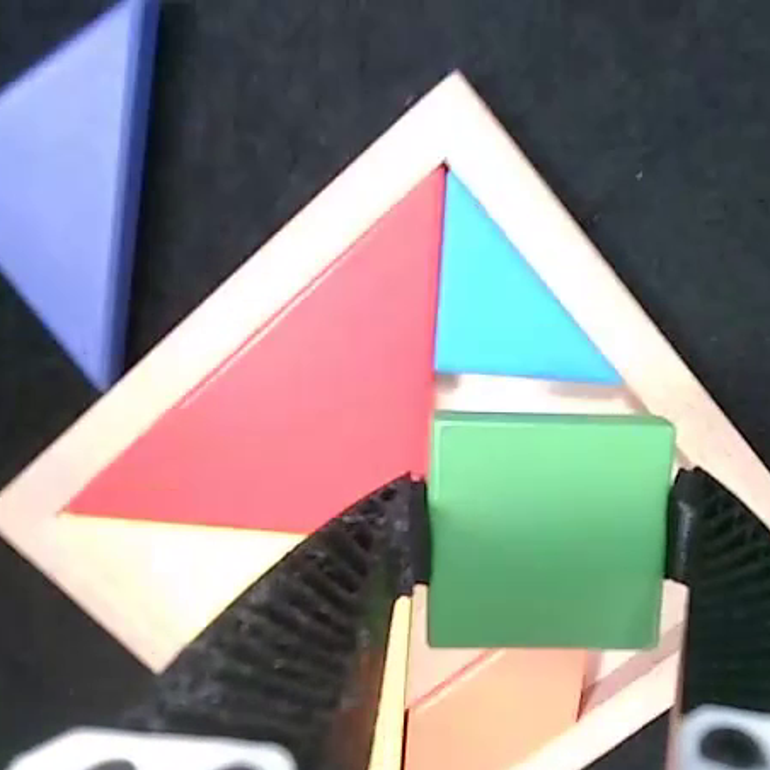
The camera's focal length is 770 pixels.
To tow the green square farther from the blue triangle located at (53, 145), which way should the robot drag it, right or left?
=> Right.
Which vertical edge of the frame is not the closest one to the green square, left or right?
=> Left.
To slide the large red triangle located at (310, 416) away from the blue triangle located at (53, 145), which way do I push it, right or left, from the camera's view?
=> Right.
